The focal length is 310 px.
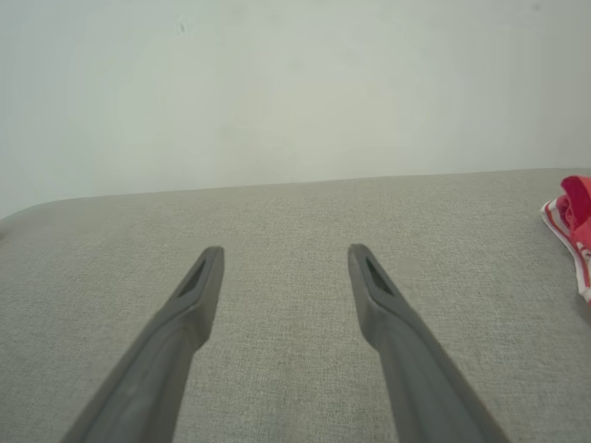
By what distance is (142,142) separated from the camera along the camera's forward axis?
0.675m

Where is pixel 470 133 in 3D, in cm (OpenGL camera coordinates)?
(30.6, 15.4, -55.4)

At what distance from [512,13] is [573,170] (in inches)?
9.84

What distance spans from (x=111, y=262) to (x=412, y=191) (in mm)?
351

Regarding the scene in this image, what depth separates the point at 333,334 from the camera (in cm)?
20.9

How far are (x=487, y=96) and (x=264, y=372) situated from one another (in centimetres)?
56.0

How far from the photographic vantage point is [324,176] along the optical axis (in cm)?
63.9

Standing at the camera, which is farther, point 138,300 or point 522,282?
point 138,300

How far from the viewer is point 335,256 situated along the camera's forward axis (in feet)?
0.917

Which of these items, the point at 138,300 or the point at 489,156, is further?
the point at 489,156

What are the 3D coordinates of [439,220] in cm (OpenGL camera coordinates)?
(14.5, 0.1, -31.4)

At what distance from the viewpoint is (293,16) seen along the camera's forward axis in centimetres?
52.3

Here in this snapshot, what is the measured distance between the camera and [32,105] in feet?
2.235

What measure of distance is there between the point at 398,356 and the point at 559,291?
220 mm

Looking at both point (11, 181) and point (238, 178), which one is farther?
point (11, 181)

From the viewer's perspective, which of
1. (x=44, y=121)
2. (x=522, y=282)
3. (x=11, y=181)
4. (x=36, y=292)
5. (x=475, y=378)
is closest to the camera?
(x=475, y=378)

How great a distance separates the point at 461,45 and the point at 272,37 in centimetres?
30.2

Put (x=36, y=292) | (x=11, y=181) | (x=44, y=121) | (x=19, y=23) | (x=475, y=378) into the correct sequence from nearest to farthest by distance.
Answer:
(x=475, y=378), (x=36, y=292), (x=19, y=23), (x=44, y=121), (x=11, y=181)

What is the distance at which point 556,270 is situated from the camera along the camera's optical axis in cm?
23.3

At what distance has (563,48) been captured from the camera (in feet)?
1.553

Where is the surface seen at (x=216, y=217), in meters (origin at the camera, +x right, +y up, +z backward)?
(-0.097, 0.005, -0.384)

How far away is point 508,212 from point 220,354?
0.306 metres

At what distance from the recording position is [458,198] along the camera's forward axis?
35.7 cm
